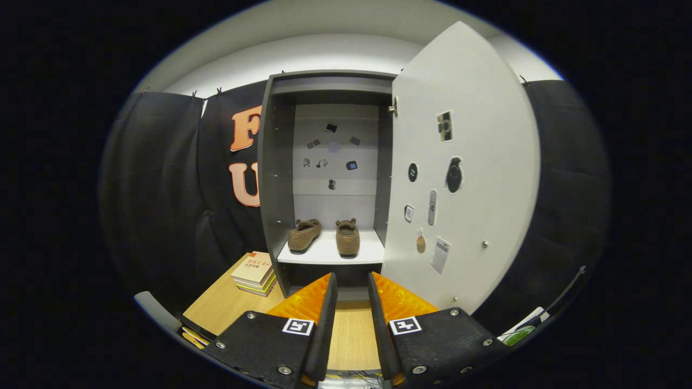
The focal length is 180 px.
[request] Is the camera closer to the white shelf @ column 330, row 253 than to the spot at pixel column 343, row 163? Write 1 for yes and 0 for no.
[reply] 1
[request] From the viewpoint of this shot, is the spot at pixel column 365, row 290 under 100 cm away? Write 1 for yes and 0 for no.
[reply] 1
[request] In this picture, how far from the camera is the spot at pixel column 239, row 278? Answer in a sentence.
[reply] In camera coordinates, the spot at pixel column 239, row 278 has a depth of 54.8 cm.
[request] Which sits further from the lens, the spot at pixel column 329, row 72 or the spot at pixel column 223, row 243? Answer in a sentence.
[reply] Between the spot at pixel column 223, row 243 and the spot at pixel column 329, row 72, the more distant from the lens is the spot at pixel column 223, row 243.
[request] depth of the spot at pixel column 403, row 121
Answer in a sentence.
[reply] The camera is separated from the spot at pixel column 403, row 121 by 32.1 cm.
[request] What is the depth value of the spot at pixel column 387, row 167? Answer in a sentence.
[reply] The photo places the spot at pixel column 387, row 167 at a depth of 54.9 cm.
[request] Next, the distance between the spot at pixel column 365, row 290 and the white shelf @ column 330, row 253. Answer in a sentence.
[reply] The straight-line distance between the spot at pixel column 365, row 290 and the white shelf @ column 330, row 253 is 21.7 cm.
